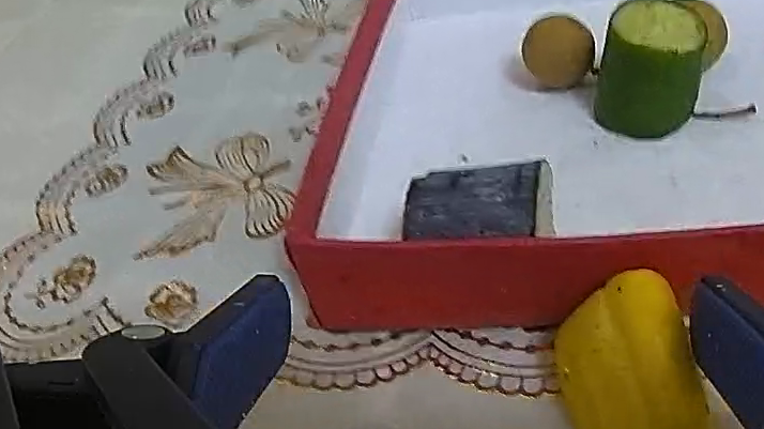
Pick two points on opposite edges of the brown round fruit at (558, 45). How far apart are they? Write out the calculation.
Actual span ≈ 2.6 cm
Opposite edges: (558, 14), (558, 89)
Span in the image = 89 - 14 = 75 px
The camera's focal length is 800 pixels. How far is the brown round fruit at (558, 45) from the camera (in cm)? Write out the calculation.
Depth = focal length × actual span / span in the image = 800 × 2.6 / 75 = 27.7 cm
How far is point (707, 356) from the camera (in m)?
0.130
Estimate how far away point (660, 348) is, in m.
0.154
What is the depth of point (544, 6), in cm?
34.3
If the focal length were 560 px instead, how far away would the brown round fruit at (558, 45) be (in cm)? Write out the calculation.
Depth = focal length × actual span / span in the image = 560 × 2.6 / 75 = 19.4 cm
